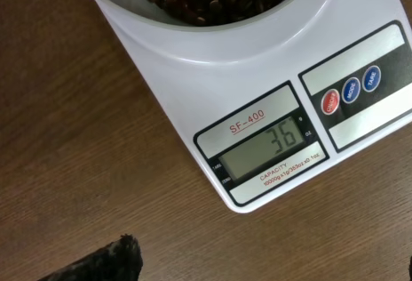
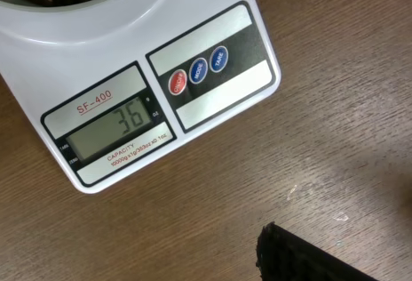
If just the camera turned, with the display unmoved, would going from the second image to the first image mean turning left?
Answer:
yes
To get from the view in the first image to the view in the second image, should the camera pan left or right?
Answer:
right
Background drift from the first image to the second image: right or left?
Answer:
left
